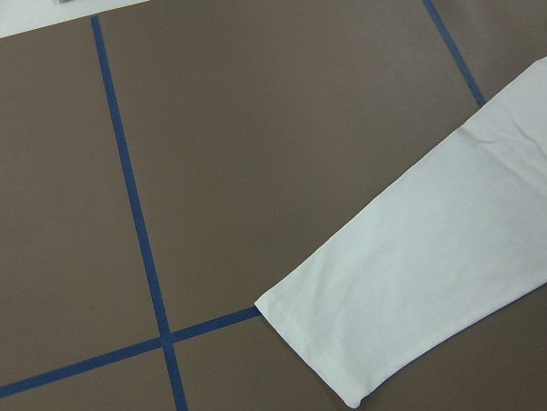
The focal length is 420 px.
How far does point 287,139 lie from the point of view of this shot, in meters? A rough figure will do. 0.46 meters
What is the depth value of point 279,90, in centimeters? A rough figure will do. 48 centimeters
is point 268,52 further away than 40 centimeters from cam yes
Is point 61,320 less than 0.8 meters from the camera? yes
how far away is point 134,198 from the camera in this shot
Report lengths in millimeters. 439 millimeters
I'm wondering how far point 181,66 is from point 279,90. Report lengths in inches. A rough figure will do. 5 inches
